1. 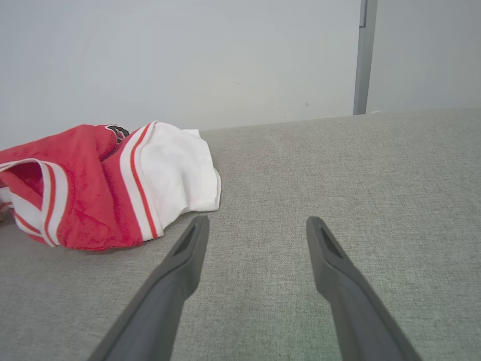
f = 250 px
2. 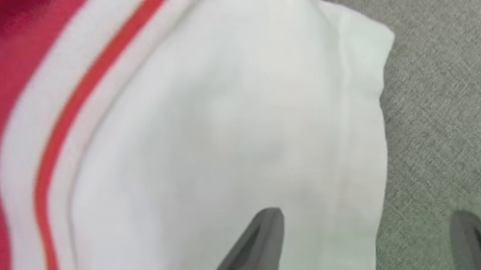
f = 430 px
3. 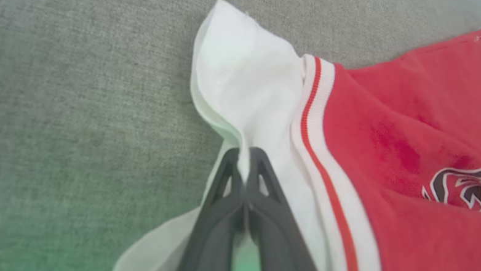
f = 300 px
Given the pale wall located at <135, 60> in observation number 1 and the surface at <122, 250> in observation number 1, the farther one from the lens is the pale wall located at <135, 60> in observation number 1.
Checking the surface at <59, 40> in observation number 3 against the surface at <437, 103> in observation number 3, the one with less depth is the surface at <59, 40> in observation number 3.
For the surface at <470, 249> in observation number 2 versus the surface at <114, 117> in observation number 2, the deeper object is the surface at <114, 117> in observation number 2.
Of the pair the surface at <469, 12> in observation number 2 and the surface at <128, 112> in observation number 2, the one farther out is the surface at <469, 12> in observation number 2.
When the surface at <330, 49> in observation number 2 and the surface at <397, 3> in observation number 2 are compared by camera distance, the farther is the surface at <397, 3> in observation number 2.
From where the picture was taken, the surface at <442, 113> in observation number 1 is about 0.318 m away.
